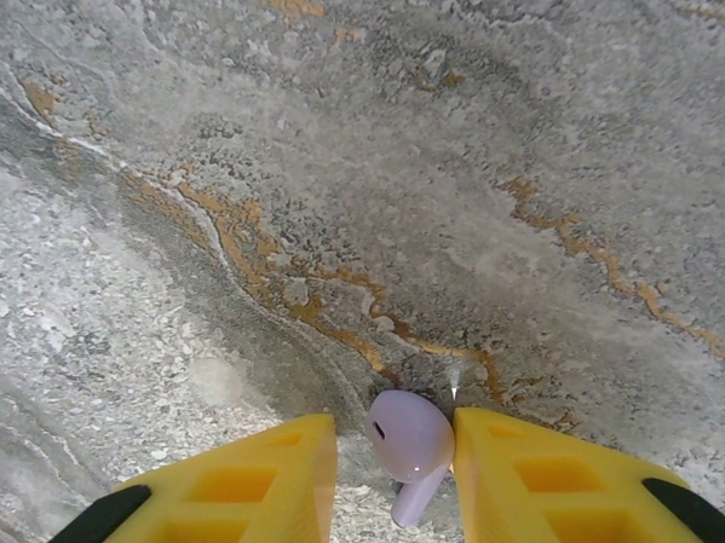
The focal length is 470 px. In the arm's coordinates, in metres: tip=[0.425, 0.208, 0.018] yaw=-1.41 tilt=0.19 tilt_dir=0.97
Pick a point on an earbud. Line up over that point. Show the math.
Earbud: at (409, 433)
Where the gripper would land: (394, 432)
Offset right in the picture ~ 0.004 m
Offset up in the picture ~ 0.003 m
Picture right, in the arm's axes = (cos(yaw), sin(yaw)) = (cos(-1.41), sin(-1.41)) = (0.160, -0.987)
Picture up, in the arm's axes = (-sin(yaw), cos(yaw)) = (0.987, 0.160)
Move = offset right * picture right + offset up * picture up = 0.004 * (0.160, -0.987) + 0.003 * (0.987, 0.160) = (0.004, -0.003) m
Goal = tip + move = (0.425, 0.208) + (0.004, -0.003) = (0.429, 0.205) m
Length of the move = sqrt(0.004**2 + (-0.003)**2) = 0.005 m
Lined up before the move (within 0.02 m)? 0.005 < 0.02, so yes
